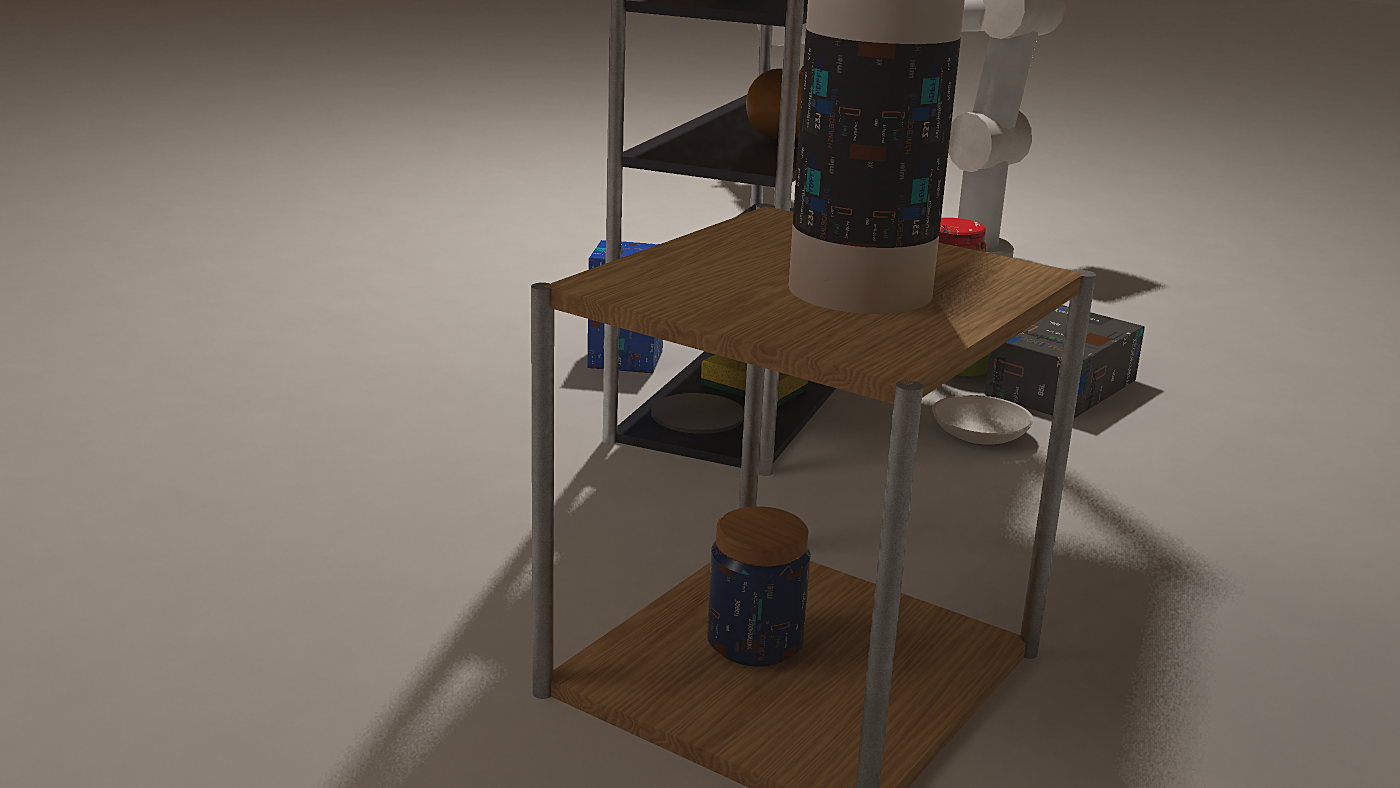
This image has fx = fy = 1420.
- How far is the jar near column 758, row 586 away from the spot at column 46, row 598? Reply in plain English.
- That's roughly 0.53 m.
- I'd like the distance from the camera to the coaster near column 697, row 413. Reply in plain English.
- 1.38 m from the camera.
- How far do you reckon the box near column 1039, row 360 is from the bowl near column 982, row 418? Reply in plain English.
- 0.09 m
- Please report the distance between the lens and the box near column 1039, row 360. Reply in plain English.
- 1.44 m.
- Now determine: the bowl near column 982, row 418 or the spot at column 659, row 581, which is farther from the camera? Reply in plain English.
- The bowl near column 982, row 418 is deeper.
